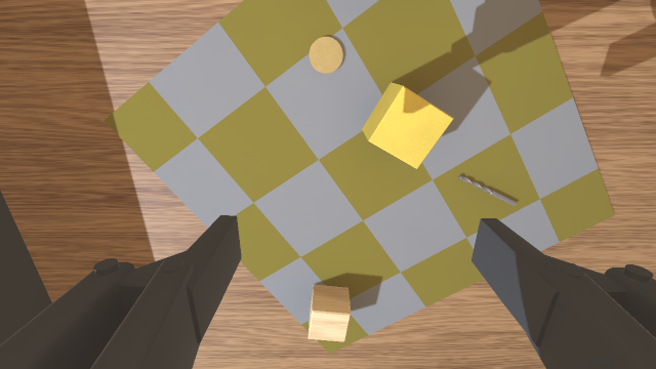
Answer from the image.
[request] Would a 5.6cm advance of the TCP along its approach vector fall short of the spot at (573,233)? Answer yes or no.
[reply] yes
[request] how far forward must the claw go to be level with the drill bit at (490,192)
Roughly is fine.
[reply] 11cm
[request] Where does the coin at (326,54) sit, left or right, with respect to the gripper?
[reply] left
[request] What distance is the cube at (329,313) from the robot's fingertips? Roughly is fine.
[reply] 14cm
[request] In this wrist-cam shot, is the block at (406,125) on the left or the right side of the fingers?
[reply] right
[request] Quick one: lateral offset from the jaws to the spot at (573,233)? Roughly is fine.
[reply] right 18cm
